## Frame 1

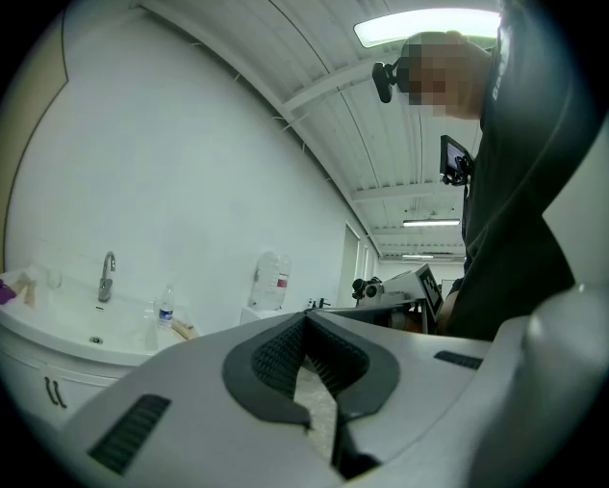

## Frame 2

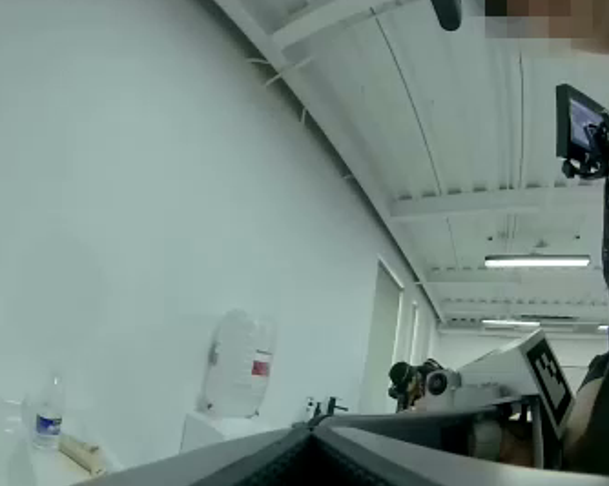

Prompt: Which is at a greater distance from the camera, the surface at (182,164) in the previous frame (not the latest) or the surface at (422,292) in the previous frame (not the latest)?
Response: The surface at (182,164) in the previous frame (not the latest).

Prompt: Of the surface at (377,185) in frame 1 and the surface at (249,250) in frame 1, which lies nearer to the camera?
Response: The surface at (249,250) in frame 1.

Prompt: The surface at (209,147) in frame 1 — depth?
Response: 832 mm.

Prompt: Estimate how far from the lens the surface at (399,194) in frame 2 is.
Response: 2729 mm.

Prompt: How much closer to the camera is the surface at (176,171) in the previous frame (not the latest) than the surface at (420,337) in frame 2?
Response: 2960 mm.

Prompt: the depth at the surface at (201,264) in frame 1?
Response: 825 mm.

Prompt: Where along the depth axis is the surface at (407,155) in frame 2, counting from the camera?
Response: 2286 mm.

